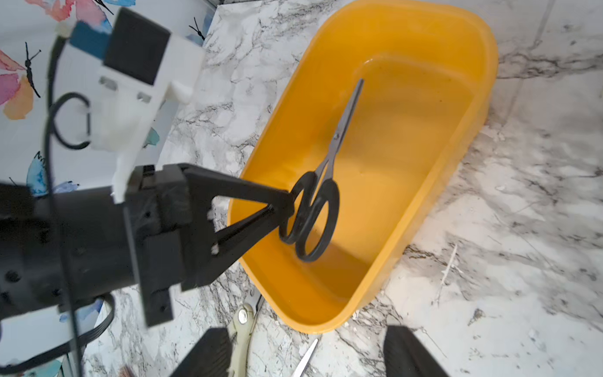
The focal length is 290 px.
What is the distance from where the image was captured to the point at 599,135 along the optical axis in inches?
7.47

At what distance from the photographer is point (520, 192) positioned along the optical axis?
0.683 ft

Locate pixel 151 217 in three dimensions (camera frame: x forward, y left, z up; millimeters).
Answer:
(133, 69, -12)

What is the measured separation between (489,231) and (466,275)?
0.034 meters

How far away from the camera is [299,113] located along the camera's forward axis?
0.954ft

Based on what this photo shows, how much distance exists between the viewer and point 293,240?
0.195 meters

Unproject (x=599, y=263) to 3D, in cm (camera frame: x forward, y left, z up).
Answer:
(17.9, -17.9, -4.2)

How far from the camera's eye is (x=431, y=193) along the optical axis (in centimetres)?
19.3

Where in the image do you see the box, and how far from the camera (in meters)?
(444,56), 0.246 meters

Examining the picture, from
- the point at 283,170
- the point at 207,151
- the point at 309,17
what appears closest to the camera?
the point at 283,170

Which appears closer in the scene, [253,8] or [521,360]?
[521,360]

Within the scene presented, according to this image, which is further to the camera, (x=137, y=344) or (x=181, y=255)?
(x=137, y=344)

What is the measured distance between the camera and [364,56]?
296 millimetres

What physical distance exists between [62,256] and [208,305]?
27.5 centimetres

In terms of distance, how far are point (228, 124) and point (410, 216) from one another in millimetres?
325

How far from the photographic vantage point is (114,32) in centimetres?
13.3

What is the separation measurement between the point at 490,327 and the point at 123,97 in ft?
0.848

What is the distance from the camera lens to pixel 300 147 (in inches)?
12.05
